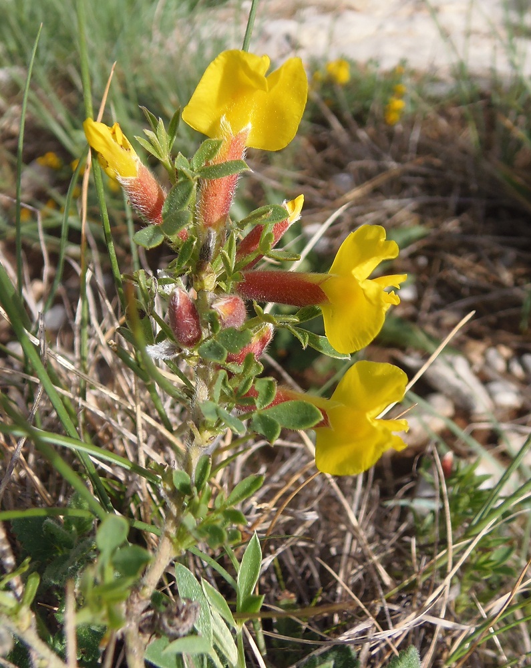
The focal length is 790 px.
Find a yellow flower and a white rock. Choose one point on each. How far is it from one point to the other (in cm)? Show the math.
Yellow flower: pixel (358, 289), depth ≈ 14.2 cm
White rock: pixel (459, 384), depth ≈ 29.6 cm
Difference in the image plane ≈ 6.2 cm
Depth difference = 29.6 - 14.2 = 15.4 cm
Total distance = √(difference in the image plane² + depth difference²) = √(6.2² + 15.4²) = 16.6 cm
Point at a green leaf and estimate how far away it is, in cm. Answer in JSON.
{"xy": [248, 572], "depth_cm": 15.2}
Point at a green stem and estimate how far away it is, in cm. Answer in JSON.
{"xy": [19, 170], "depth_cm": 17.6}
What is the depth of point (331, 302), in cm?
14.6
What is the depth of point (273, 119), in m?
0.153
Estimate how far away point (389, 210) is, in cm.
36.1
